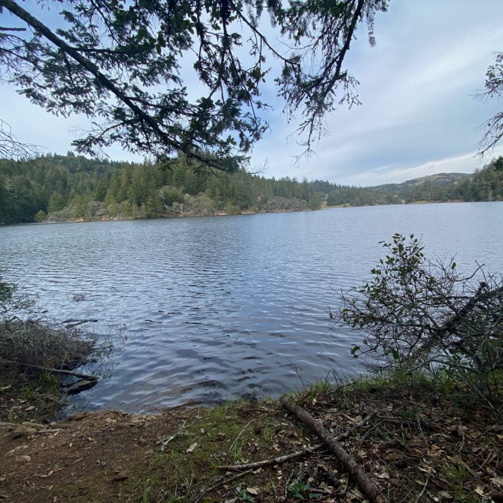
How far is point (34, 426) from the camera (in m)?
4.359
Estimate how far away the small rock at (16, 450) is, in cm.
352.3
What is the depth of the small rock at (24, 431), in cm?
401.2
